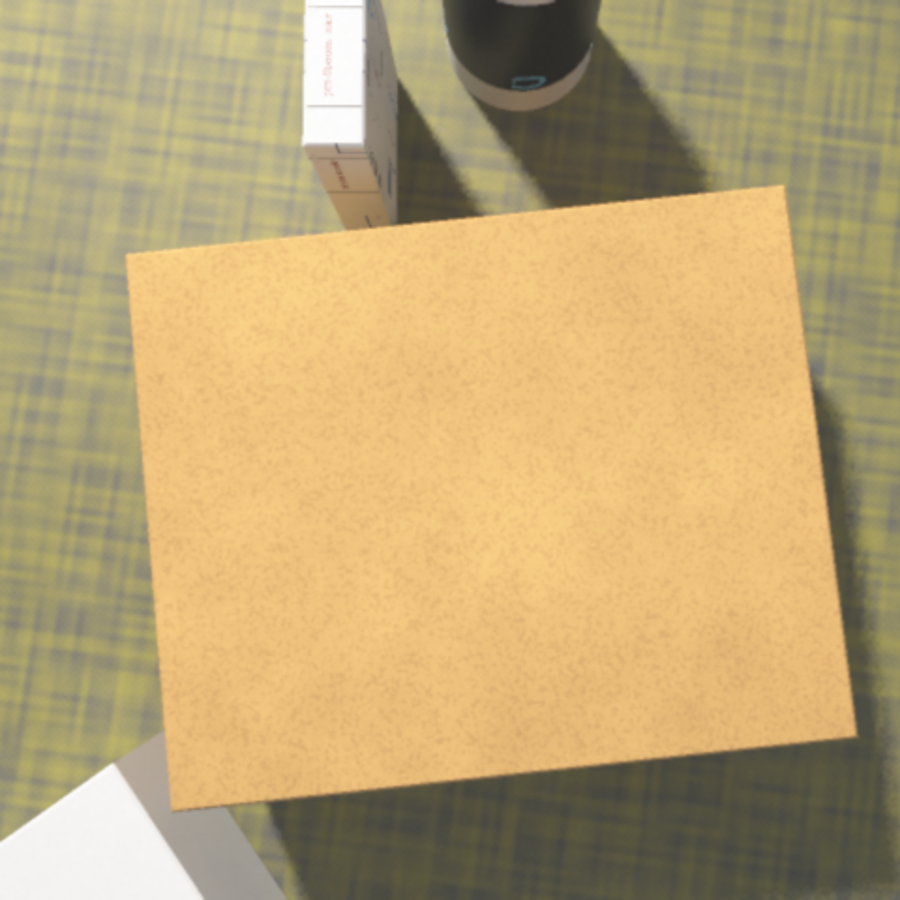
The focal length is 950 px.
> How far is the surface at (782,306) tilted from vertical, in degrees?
~90 degrees
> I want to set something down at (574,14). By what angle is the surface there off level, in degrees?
~90 degrees
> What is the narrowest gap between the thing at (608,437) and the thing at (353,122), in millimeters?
~18 millimeters
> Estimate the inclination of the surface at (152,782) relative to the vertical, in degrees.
~0 degrees
